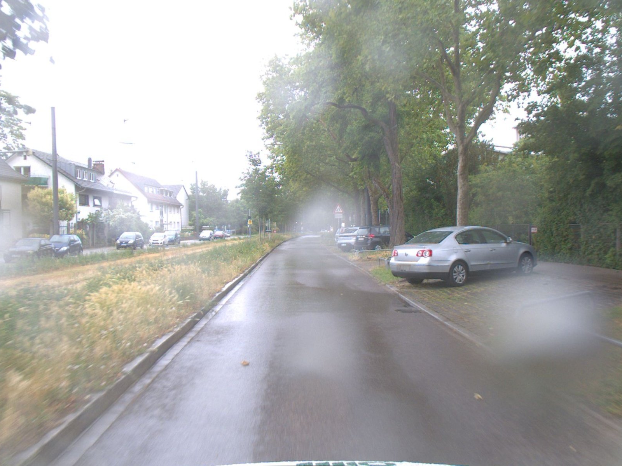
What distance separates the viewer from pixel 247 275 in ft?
69.4

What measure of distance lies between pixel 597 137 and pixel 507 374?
14.2 meters

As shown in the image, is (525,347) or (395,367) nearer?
(395,367)

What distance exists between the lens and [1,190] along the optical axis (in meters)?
58.5

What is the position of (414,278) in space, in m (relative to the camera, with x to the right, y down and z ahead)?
(2.83, 1.19, 17.19)

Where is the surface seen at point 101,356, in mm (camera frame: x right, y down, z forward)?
(-2146, 1202, 6437)

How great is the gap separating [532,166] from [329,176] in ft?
117

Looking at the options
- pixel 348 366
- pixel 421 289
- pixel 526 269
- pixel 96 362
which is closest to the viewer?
pixel 96 362

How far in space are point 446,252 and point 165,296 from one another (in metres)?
7.87

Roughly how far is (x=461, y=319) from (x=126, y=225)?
6307cm

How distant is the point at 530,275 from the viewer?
17.5 m

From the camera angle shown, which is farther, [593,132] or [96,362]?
[593,132]

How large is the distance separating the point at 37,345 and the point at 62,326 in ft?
1.09

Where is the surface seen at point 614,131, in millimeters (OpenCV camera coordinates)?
(8494, -2722, 17518)

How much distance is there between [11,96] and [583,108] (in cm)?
1739

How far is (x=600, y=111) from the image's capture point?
58.5 feet

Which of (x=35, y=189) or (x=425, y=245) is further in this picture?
(x=35, y=189)

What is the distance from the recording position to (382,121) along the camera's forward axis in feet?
118

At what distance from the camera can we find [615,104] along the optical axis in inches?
673

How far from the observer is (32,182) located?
2670 inches

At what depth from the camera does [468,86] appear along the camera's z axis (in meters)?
21.0

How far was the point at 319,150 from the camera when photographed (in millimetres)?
49899

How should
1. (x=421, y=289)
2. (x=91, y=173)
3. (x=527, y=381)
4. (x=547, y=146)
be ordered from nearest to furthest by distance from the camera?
(x=527, y=381) < (x=421, y=289) < (x=547, y=146) < (x=91, y=173)
